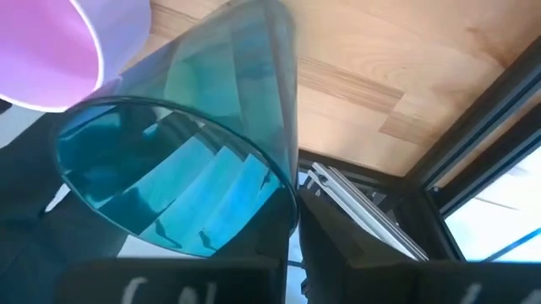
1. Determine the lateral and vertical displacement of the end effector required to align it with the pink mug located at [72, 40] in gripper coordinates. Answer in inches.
left 6.3 inches and up 2.4 inches
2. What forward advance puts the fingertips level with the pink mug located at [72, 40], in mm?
124 millimeters
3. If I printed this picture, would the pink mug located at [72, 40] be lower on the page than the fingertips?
no
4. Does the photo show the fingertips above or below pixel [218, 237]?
above
